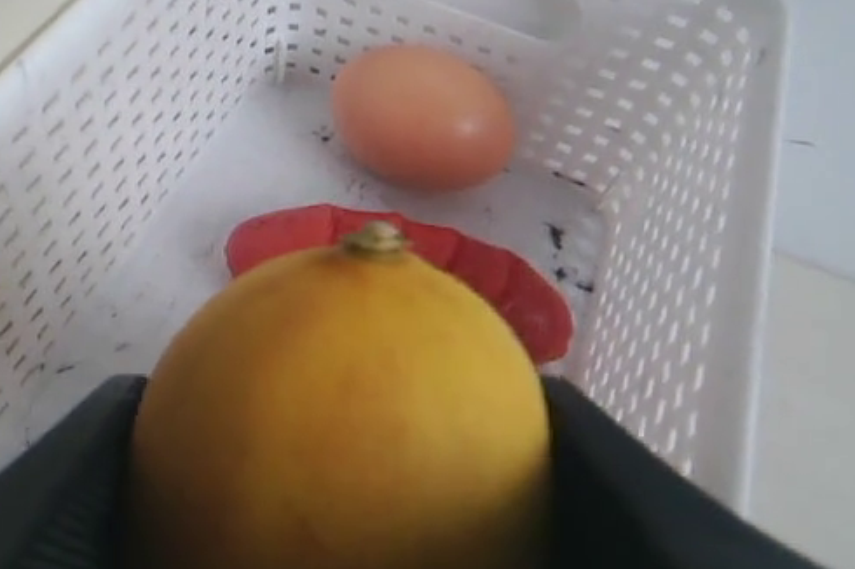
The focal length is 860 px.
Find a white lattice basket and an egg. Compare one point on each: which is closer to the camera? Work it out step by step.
White lattice basket: pixel (28, 260), depth ≈ 19.1 cm
Egg: pixel (424, 121), depth ≈ 25.0 cm
Depths: 19.1 < 25.0
Closer to the camera: white lattice basket
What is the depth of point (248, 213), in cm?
25.8
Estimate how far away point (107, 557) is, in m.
0.100
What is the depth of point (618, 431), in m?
0.099
